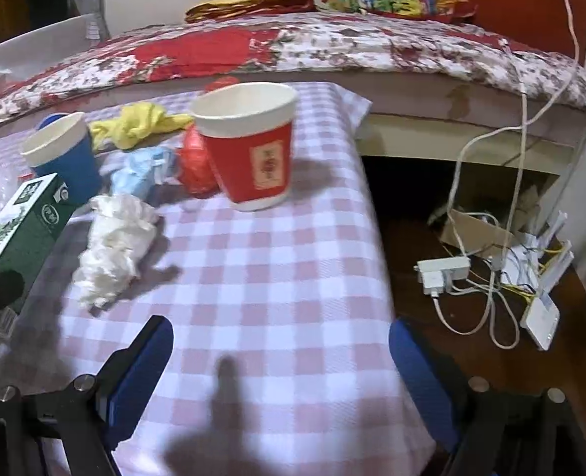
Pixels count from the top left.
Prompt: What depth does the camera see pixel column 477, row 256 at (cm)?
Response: around 71.7 cm

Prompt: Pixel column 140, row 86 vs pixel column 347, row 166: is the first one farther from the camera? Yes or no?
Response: yes

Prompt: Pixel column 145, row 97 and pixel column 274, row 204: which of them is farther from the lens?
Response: pixel column 145, row 97

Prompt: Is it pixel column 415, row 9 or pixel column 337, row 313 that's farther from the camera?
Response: pixel column 415, row 9

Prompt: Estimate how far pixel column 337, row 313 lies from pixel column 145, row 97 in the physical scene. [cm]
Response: around 54.9 cm

